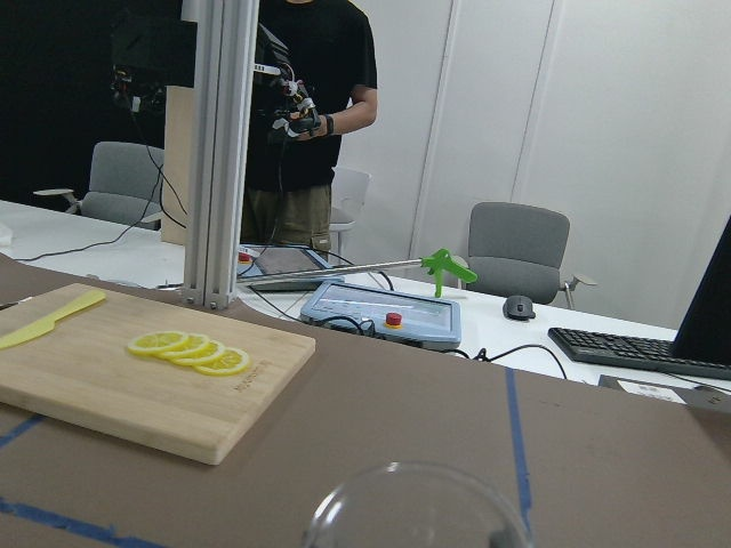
the depth at the spot at (299,200)?
~5.6 feet

For this image, is the camera closer to the spot at (472,198) or not, when compared with the spot at (299,17)? (yes/no)
No

Does the gap between the lens and the spot at (206,290) exceed 1 foot? (yes/no)
Yes

camera to the spot at (704,70) distance pls
~7.3 feet

From where the camera sits, does the spot at (559,179) lie nearer than the spot at (137,31)? (yes/no)
No

